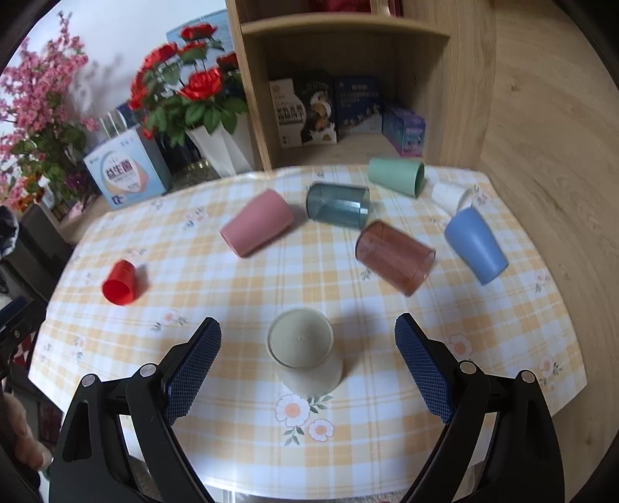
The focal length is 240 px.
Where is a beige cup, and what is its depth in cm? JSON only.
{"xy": [306, 358], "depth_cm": 16.5}
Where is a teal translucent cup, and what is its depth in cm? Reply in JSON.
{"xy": [337, 207], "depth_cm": 36.4}
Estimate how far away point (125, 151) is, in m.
0.51
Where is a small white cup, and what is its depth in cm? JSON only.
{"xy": [451, 197], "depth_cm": 36.2}
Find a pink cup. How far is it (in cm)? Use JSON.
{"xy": [257, 228], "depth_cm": 35.7}
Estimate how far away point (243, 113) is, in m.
0.44
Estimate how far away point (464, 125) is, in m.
0.41
